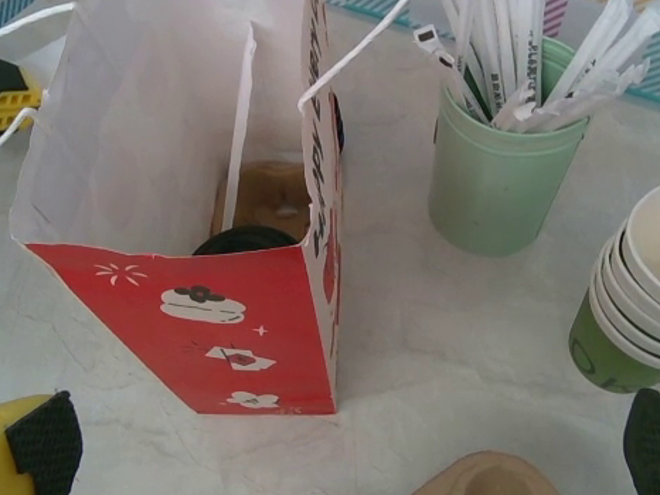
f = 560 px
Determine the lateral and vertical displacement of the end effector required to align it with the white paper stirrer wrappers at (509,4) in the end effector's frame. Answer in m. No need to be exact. It's 0.11 m right and 0.03 m up in the gripper's frame.
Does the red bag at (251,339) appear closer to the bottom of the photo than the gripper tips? No.
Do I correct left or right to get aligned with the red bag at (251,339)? The red bag at (251,339)? left.
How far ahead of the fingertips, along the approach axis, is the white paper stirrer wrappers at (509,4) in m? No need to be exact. That'd be 0.35 m.
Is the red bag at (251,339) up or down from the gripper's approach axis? In the gripper frame, the vertical direction toward the red bag at (251,339) is down.
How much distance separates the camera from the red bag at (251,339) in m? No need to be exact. About 0.29 m.
